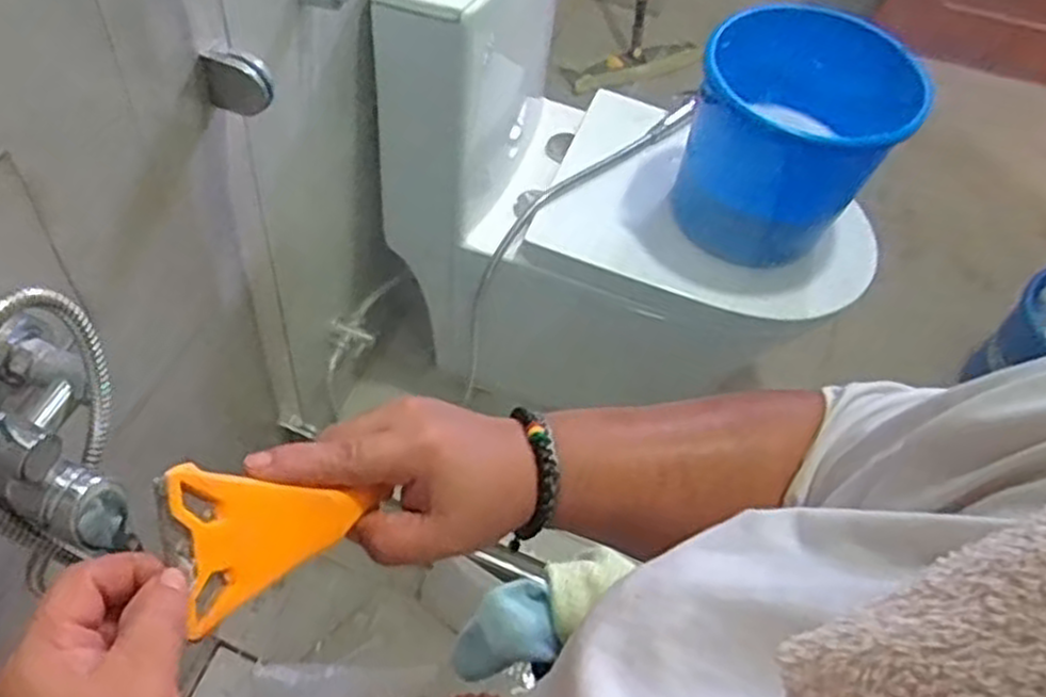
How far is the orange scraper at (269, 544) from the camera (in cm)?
30.3
